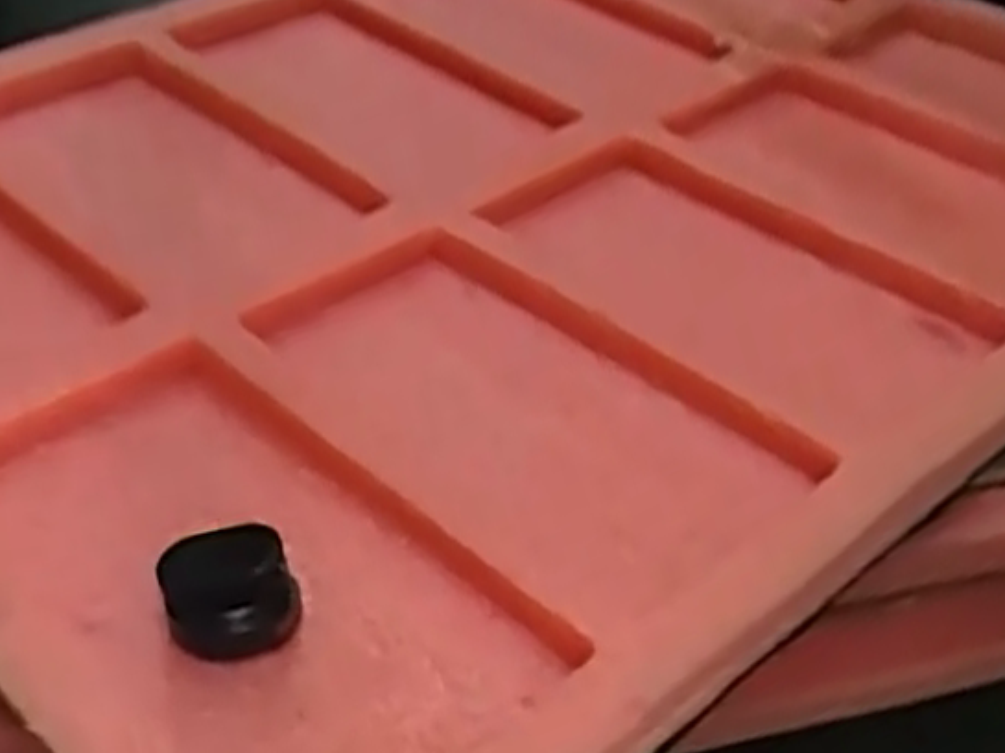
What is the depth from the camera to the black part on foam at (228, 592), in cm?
29.2
